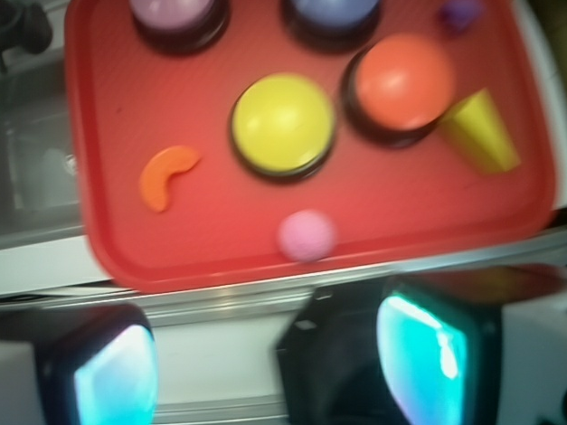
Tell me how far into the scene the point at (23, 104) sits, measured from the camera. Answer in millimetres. Somewhere near 252 millimetres.
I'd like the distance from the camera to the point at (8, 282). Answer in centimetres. Estimated at 25.0 centimetres.
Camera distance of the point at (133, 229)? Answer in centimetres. Roughly 24.6 centimetres from the viewpoint.
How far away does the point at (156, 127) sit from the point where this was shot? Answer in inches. Close to 9.7 inches.
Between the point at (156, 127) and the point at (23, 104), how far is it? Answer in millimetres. It's about 141 millimetres.
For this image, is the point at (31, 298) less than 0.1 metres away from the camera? No
